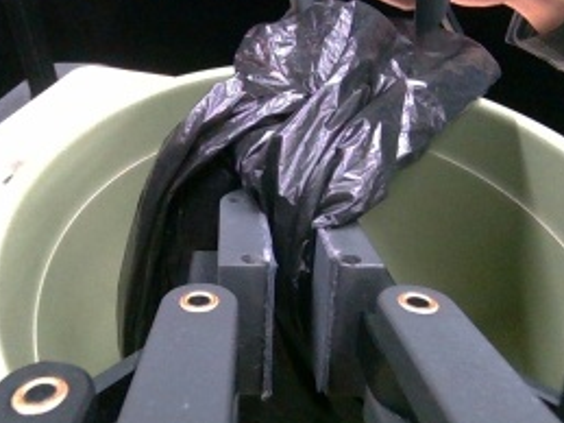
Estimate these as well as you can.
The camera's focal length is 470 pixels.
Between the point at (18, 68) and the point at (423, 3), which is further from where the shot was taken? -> point at (18, 68)
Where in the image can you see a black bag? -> (327, 129)
